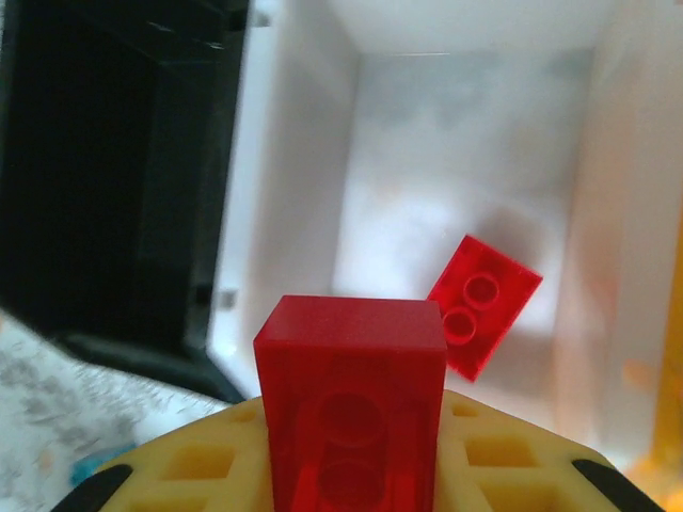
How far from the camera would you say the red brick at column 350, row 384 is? Approx. 2.5 in
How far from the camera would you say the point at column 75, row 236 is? Approx. 7.9 in
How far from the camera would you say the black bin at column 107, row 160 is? Approx. 8.3 in
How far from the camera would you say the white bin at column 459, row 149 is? Approx. 7.1 in
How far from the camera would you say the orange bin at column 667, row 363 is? Approx. 3.6 in
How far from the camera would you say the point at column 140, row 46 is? Approx. 8.4 in
